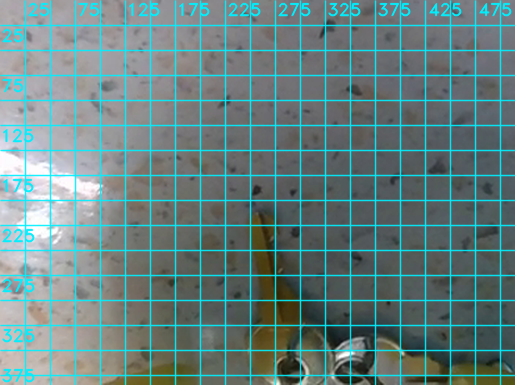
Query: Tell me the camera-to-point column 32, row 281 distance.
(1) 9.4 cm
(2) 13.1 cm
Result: (1)
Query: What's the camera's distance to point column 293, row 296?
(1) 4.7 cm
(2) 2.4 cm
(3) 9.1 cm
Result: (3)
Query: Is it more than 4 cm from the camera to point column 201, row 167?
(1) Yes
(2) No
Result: (1)
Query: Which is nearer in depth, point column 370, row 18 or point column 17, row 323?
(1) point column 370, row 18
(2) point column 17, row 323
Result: (1)
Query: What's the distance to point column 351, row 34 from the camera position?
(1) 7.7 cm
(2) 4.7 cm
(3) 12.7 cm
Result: (1)
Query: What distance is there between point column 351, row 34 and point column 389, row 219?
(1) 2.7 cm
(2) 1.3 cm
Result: (1)
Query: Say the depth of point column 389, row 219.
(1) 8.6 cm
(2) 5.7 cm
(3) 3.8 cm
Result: (1)
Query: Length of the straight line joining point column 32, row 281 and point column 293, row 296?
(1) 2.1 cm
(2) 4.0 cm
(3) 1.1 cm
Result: (2)
